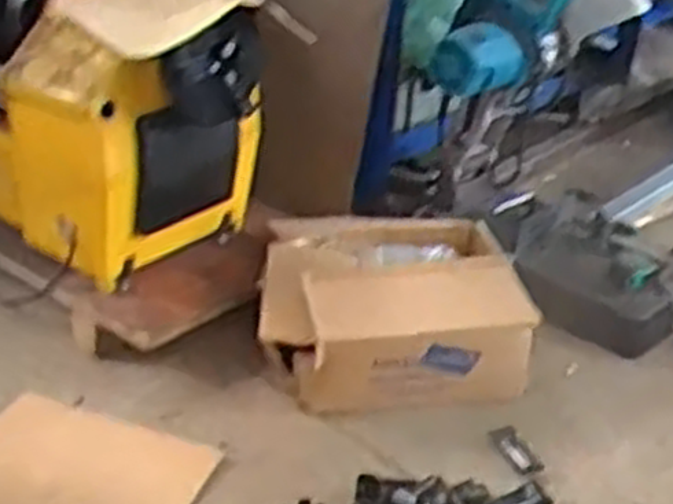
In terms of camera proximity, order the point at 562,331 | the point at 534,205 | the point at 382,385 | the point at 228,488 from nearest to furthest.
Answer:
the point at 228,488 → the point at 382,385 → the point at 562,331 → the point at 534,205

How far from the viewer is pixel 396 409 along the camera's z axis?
147.6 centimetres

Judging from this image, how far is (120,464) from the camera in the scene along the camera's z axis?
4.363 ft

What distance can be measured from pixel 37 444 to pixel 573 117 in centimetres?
156.4

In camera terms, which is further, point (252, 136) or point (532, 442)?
point (252, 136)

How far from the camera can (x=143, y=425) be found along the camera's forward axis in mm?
1405

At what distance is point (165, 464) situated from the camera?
1.332 meters

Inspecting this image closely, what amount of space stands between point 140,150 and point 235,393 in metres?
0.376

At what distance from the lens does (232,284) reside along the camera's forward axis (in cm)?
152.8

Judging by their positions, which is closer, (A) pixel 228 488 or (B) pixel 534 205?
(A) pixel 228 488

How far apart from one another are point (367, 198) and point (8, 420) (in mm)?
966

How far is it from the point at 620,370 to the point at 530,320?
219mm

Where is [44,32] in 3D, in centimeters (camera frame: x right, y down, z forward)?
(-43.0, -32.4, 154.6)

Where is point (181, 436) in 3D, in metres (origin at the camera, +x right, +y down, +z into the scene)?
(-0.201, 0.239, 1.379)

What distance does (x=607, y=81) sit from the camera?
255.5 cm

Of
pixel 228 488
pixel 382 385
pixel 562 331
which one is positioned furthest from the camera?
pixel 562 331

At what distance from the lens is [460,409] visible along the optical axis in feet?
4.796

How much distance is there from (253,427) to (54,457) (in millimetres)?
255

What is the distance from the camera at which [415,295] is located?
1460mm

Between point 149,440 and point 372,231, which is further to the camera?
point 372,231

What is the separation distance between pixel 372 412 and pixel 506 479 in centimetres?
22.3

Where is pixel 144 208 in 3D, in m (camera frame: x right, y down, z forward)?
(-0.298, -0.068, 1.637)

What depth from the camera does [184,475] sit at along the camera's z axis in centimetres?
132.4
